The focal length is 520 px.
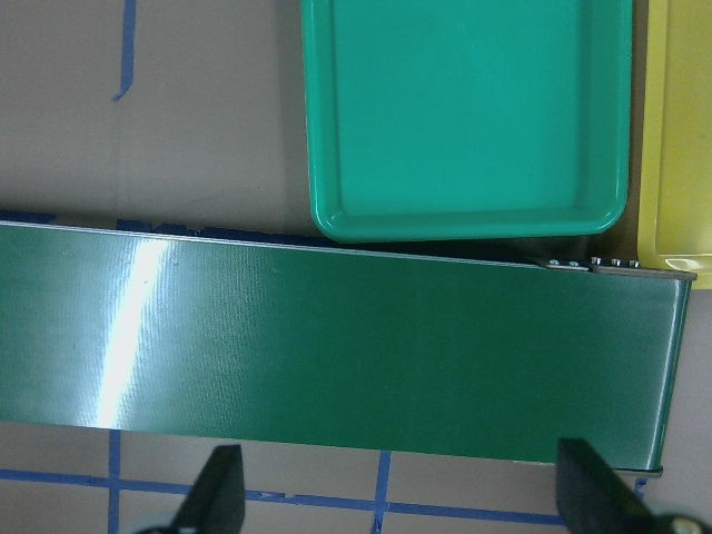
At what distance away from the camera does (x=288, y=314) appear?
1.252ft

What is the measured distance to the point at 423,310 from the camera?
1.250ft

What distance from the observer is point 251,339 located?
385mm

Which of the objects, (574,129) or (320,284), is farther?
(574,129)

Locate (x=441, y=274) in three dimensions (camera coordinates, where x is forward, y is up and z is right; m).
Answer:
(0.376, -0.005, 0.060)

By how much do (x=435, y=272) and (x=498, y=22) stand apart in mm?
210

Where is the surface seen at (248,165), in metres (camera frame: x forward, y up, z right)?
(0.434, 0.085, -0.092)

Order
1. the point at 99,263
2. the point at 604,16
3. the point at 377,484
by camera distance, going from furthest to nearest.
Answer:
the point at 377,484 → the point at 604,16 → the point at 99,263

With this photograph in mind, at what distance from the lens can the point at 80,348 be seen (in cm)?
38.7

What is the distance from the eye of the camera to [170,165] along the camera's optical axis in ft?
1.425

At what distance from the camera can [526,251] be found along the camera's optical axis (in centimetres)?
44.3

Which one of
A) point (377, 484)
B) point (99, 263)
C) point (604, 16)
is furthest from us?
point (377, 484)

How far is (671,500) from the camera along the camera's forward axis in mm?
476

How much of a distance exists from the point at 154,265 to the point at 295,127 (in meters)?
0.159

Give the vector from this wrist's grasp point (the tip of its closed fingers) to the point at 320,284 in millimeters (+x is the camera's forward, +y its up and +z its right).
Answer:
(218, 45, -39)

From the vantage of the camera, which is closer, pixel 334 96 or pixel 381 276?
pixel 381 276

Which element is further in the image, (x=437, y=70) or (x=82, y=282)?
(x=437, y=70)

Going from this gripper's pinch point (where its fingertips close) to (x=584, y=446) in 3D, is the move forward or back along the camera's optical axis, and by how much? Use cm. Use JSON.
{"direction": "back", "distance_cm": 2.3}

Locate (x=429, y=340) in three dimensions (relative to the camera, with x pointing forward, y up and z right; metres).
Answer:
(0.384, -0.055, 0.053)

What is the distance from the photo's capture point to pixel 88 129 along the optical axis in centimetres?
43.1

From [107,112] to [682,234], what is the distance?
0.491 metres

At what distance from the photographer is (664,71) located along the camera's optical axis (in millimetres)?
396

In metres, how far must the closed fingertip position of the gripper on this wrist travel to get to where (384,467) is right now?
0.334

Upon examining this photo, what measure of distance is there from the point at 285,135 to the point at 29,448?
0.370 metres

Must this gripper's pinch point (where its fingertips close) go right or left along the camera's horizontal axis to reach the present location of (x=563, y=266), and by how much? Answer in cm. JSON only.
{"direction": "right", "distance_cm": 13.7}

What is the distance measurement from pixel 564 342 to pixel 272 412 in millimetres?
226

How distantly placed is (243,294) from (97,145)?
0.619ft
